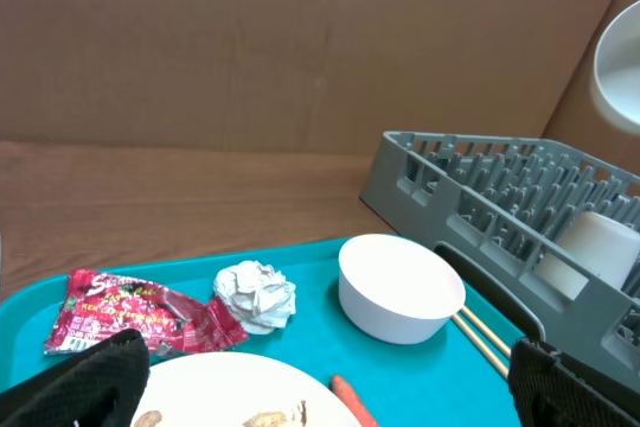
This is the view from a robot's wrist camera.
<question>From the camera's perspective, should a hand pushing the red snack wrapper sideways toward the gripper start on its left or right side?</question>
<answer>Left</answer>
<question>Suppose you stand behind the camera facing the same way. Which shoulder, right or left, is the red snack wrapper closer to?</question>
<answer>Left</answer>
